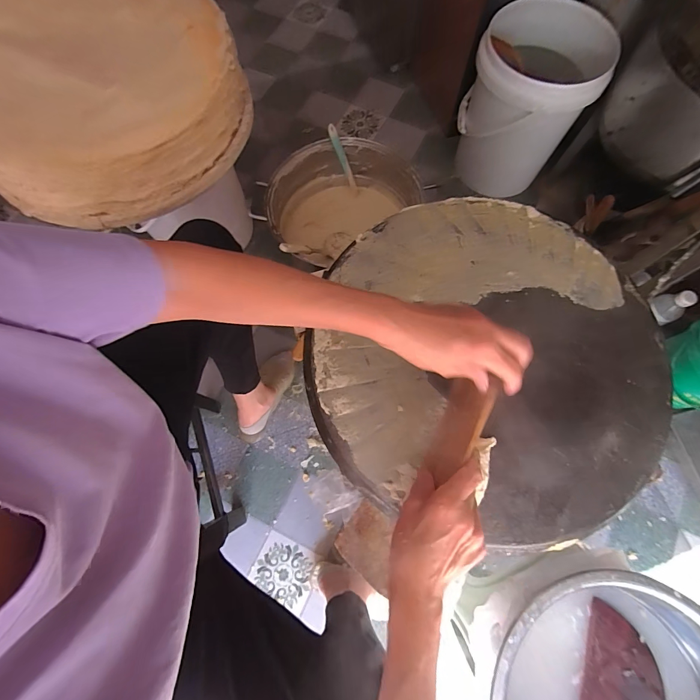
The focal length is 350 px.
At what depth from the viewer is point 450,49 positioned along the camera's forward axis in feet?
3.764

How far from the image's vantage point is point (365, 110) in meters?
1.186

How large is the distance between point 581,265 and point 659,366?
173 millimetres

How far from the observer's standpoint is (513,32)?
32.90 inches

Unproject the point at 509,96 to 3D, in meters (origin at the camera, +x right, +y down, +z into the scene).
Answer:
(0.367, -0.583, 0.794)

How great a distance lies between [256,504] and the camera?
2.714ft

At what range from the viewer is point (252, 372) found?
737 mm

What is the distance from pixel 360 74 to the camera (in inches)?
48.88

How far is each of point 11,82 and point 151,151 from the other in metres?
0.238

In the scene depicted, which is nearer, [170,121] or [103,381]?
[103,381]

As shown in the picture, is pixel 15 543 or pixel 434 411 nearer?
pixel 15 543

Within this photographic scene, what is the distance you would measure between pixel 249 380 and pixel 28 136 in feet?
1.682

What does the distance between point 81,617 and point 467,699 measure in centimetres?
65.3

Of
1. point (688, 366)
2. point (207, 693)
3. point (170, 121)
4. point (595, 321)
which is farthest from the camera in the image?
point (688, 366)

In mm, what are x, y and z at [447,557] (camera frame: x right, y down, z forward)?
(85, 181, 300)

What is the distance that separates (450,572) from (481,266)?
0.386m

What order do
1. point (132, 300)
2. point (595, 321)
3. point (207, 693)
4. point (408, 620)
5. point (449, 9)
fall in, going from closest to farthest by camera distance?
1. point (132, 300)
2. point (408, 620)
3. point (207, 693)
4. point (595, 321)
5. point (449, 9)

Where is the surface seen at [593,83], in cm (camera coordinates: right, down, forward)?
(51.9, -56.7, 73.0)

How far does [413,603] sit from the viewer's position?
286 mm

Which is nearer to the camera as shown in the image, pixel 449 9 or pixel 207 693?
pixel 207 693

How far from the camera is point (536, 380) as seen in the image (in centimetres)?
44.6

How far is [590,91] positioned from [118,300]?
3.266ft

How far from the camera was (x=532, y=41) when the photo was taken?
0.832 m
